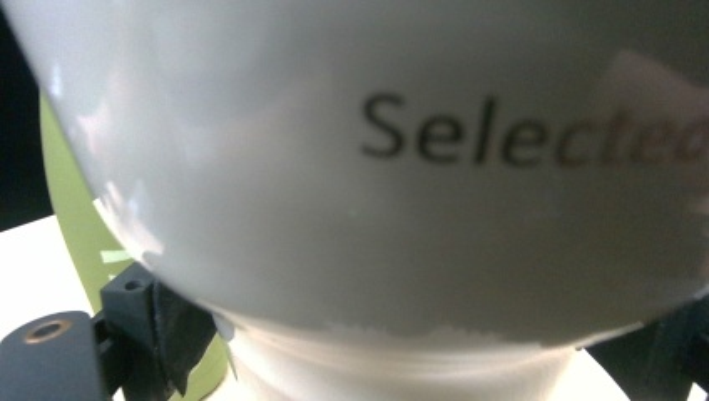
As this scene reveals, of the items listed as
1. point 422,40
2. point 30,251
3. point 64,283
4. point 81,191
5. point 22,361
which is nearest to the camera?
point 422,40

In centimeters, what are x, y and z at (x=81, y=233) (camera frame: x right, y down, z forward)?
(-14.1, 1.7, 18.7)

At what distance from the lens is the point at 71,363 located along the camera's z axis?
2.56 inches

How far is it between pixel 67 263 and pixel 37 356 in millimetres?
425

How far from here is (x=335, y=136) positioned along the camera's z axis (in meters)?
0.044

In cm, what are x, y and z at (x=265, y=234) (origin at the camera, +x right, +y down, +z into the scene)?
(-1.3, 0.5, 5.2)

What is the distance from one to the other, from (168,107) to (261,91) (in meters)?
0.014

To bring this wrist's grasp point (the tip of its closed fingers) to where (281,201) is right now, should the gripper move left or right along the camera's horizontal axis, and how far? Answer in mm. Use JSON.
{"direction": "left", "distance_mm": 18}

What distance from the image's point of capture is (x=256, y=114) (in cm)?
4.4

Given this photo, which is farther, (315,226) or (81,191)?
(81,191)

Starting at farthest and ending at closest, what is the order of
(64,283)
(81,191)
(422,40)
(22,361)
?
(64,283) → (81,191) → (22,361) → (422,40)

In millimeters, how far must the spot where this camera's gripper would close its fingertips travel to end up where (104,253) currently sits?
158

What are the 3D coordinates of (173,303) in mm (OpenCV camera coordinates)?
(-41, 23, 81)

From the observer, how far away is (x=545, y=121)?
1.66 inches

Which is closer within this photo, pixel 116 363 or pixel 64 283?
pixel 116 363

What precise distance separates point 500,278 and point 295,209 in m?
0.031

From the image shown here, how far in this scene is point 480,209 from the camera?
0.047 m

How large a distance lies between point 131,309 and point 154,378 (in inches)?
0.66

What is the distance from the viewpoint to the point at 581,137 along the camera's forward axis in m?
0.043

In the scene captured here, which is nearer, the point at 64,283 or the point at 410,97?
the point at 410,97

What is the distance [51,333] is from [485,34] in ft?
0.303

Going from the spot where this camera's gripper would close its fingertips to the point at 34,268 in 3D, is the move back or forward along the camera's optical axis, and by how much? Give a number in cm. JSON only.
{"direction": "forward", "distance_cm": 27.9}

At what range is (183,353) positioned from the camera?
85 millimetres

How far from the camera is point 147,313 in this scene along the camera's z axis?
76 millimetres

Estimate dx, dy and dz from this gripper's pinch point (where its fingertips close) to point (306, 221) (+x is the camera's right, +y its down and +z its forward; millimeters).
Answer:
(-15, -4, -63)

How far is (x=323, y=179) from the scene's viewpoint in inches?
1.83
